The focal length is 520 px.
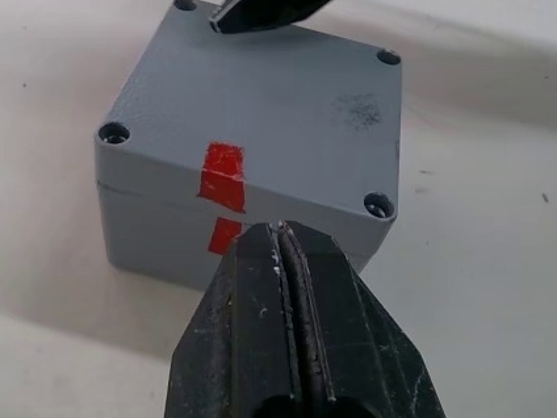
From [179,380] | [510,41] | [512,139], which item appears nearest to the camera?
[179,380]

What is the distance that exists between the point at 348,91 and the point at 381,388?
4.15 inches

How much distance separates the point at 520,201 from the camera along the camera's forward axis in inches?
8.64

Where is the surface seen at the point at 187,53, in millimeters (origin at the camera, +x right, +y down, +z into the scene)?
(-26, -45, 146)

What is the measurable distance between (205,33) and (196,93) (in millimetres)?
27

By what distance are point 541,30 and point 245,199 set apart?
26.9cm

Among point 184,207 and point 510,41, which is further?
point 510,41

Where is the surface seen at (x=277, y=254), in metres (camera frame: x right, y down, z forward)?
(0.000, 0.007, 0.082)

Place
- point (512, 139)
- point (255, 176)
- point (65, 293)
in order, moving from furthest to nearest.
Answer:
point (512, 139) → point (65, 293) → point (255, 176)

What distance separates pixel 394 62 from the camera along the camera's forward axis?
0.167m

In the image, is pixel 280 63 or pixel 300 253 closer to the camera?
pixel 300 253

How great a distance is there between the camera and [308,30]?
164 mm

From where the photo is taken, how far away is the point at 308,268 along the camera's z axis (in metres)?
0.076

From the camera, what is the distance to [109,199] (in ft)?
0.435

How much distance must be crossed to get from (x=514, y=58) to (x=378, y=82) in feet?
0.553

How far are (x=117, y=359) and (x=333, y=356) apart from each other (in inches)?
3.90

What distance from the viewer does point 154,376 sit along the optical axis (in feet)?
0.469

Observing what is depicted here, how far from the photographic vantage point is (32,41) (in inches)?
8.32

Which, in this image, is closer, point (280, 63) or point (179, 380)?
point (179, 380)

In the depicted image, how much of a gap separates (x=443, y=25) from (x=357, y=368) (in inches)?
10.75

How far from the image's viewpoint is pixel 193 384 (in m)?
0.061

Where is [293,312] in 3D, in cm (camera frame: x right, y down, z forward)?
(0.2, 1.4, 7.2)

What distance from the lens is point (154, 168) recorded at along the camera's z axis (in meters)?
0.122
